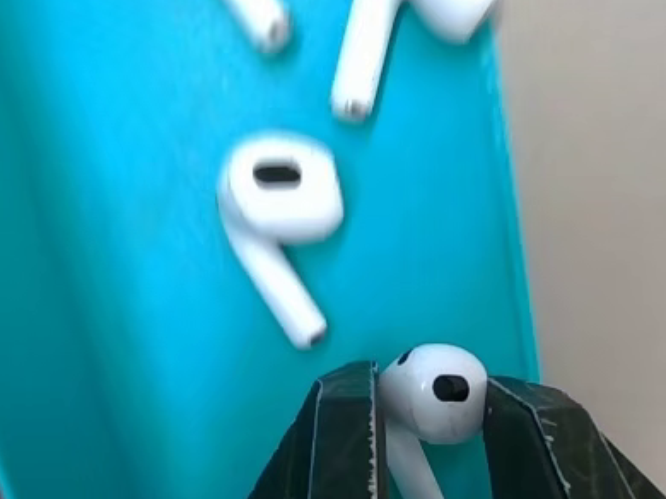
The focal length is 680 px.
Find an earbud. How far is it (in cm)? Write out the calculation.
Pixel: (280, 195)
Edges: (280, 134), (280, 325)
Apparent size = 325 - 134 = 191 px
Actual size ~ 3.0 cm
Depth = focal length * actual size / apparent size = 680 * 3.0 / 191 = 10.7 cm
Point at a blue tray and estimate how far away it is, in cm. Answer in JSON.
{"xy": [53, 96], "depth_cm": 10.4}
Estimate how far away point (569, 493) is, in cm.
6.8
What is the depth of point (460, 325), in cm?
11.4
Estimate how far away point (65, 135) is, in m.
0.10
